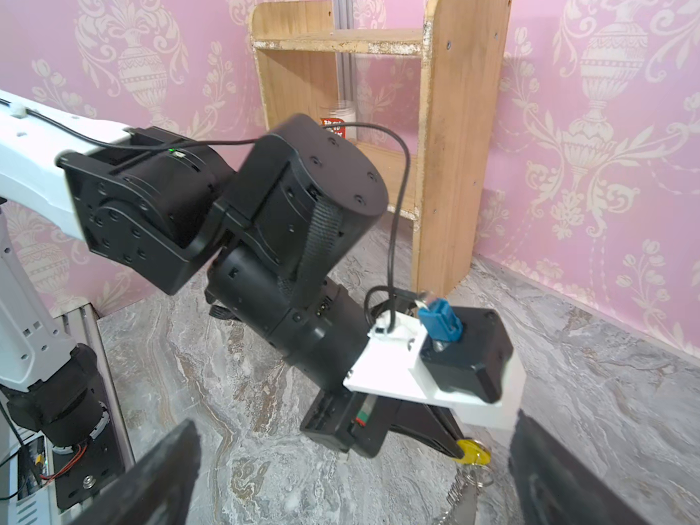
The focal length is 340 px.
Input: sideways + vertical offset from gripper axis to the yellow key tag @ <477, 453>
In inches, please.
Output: Move 3.4 in to the right and 5.5 in down.
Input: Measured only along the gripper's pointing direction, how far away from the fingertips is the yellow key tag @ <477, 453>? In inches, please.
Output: 3.4 in along the approach axis.
